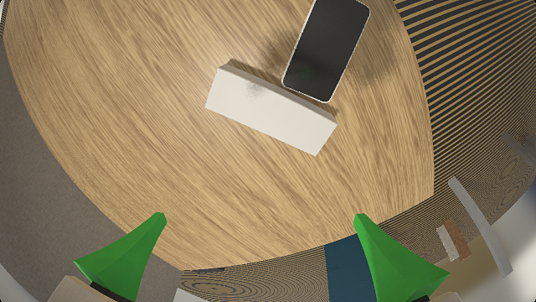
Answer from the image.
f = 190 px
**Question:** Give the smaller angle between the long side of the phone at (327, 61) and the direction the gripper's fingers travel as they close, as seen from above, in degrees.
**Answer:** 69

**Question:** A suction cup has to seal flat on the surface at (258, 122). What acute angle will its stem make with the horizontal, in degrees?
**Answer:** 90

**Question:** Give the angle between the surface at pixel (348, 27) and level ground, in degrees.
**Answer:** 0

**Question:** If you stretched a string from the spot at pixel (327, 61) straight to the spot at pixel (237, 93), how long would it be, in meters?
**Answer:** 0.112

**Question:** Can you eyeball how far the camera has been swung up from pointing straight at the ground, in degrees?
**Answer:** 33

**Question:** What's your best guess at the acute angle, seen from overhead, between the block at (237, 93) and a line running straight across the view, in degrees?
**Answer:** 25

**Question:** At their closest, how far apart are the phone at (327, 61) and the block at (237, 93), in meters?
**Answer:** 0.004

